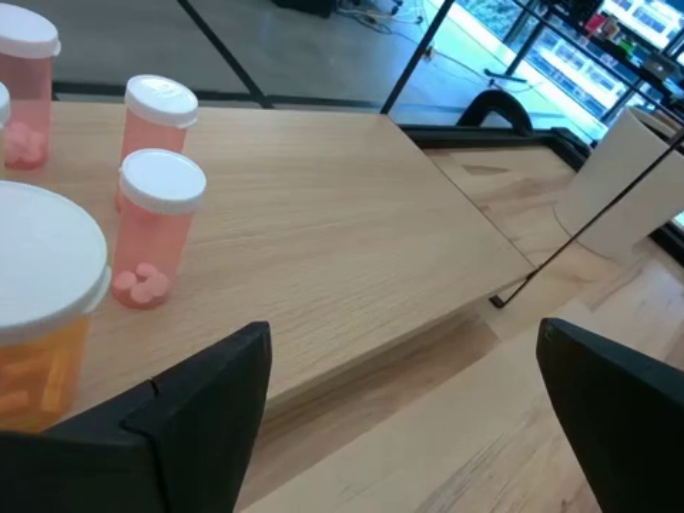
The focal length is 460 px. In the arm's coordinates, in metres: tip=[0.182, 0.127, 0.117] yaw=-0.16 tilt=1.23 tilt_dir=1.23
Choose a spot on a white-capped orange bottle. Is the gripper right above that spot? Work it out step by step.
White-capped orange bottle: pixel (4, 250)
Where the gripper would land: (276, 481)
Gap right in the image ≈ -0.088 m
Gap up in the image ≈ 0.004 m
Image right, in the arm's axes = (cos(yaw), sin(yaw)) = (cos(-0.16), sin(-0.16)) = (0.987, -0.159)
Image up, in the arm's axes = (-sin(yaw), cos(yaw)) = (0.159, 0.987)
Move = gap right × image right + gap up × image up = -0.088 × (0.987, -0.159) + 0.004 × (0.159, 0.987) = (-0.086, 0.018) m
Goal = tip + move = (0.182, 0.127) + (-0.086, 0.018) = (0.096, 0.145) m
Length of the move = √((-0.086)² + 0.018²) = 0.088 m
Lined up (within 0.02 m)? 0.088 ≥ 0.02, so no
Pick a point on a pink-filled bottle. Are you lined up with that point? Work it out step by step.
Pink-filled bottle: pixel (163, 178)
Where the gripper would land: (276, 481)
Gap right in the image ≈ -0.070 m
Gap up in the image ≈ 0.060 m
Image right, in the arm's axes = (cos(yaw), sin(yaw)) = (cos(-0.16), sin(-0.16)) = (0.987, -0.159)
Image up, in the arm's axes = (-sin(yaw), cos(yaw)) = (0.159, 0.987)
Move = gap right × image right + gap up × image up = -0.070 × (0.987, -0.159) + 0.060 × (0.159, 0.987) = (-0.060, 0.070) m
Goal = tip + move = (0.182, 0.127) + (-0.060, 0.070) = (0.122, 0.197) m
Length of the move = √((-0.060)² + 0.070²) = 0.092 m
Lined up (within 0.02 m)? 0.092 ≥ 0.02, so no
